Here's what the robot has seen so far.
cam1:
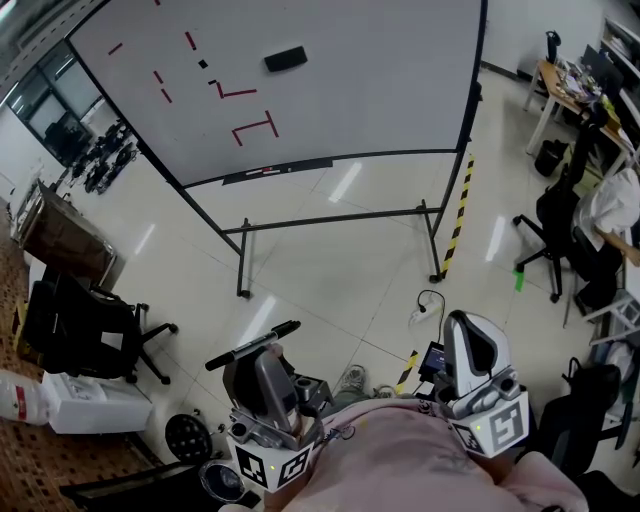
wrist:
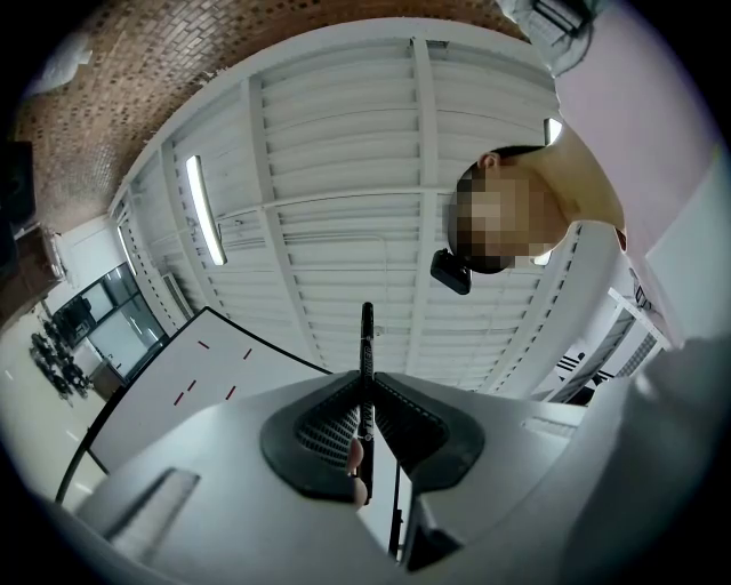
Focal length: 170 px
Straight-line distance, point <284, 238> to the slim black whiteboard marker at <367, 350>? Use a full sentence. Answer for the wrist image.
The estimated distance from the slim black whiteboard marker at <367, 350> to point <284, 238> is 1.98 metres.
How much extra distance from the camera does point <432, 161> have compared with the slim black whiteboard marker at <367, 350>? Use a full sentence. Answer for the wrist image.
The range offset of point <432, 161> beyond the slim black whiteboard marker at <367, 350> is 1.01 metres.
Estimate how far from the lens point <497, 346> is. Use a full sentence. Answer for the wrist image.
The distance between the lens and point <497, 346> is 2.20 metres.
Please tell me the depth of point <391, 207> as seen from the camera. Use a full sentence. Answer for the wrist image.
Point <391, 207> is at a depth of 1.48 metres.
